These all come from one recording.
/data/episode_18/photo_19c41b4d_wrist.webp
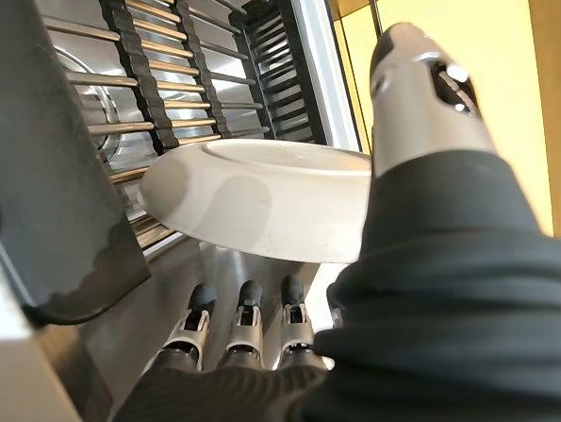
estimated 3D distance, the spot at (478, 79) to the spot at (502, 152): 4.5 inches
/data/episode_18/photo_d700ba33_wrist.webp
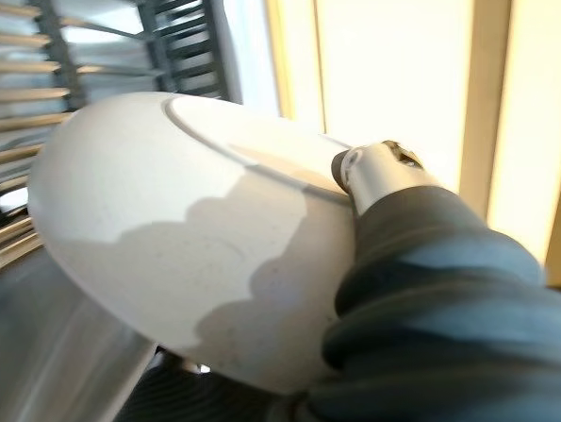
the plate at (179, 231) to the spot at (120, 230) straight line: 0.6 inches
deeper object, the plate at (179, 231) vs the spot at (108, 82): The spot at (108, 82)
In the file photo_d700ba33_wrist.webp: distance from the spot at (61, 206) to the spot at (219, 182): 1.7 inches
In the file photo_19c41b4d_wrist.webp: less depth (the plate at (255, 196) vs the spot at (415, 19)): The plate at (255, 196)
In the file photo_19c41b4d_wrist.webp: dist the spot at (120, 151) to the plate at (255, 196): 5.4 inches
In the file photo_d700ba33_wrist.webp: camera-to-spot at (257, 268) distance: 2.9 inches
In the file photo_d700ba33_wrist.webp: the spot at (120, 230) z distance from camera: 3.0 inches
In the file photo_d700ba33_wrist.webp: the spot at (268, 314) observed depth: 2.8 inches
